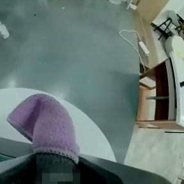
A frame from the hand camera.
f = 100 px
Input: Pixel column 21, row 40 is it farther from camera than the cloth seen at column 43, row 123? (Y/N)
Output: Y
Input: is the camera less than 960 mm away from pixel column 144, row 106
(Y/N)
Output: N
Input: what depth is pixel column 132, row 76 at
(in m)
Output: Around 1.181 m
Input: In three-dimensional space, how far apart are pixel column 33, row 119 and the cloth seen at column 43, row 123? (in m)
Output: Around 0.023 m
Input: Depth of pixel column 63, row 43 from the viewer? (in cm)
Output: Around 103.1 cm
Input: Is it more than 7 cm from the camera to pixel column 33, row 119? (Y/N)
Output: Y
